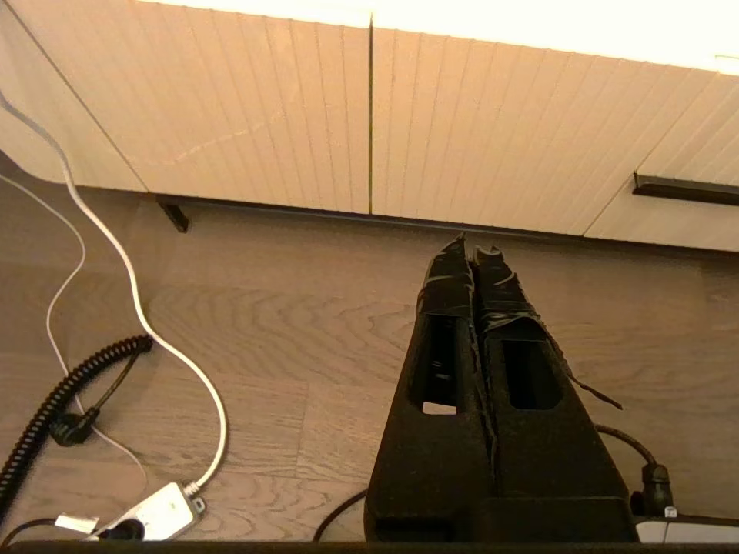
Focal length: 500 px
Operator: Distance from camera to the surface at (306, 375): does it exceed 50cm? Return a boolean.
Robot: true
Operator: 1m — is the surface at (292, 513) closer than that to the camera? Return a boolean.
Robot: true
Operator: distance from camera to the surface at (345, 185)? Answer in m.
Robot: 0.654m from the camera.
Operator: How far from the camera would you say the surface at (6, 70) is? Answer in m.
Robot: It's about 0.525m away.
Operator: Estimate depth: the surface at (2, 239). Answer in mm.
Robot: 850mm, roughly.
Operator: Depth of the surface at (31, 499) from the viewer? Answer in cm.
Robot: It's 70.0cm away.
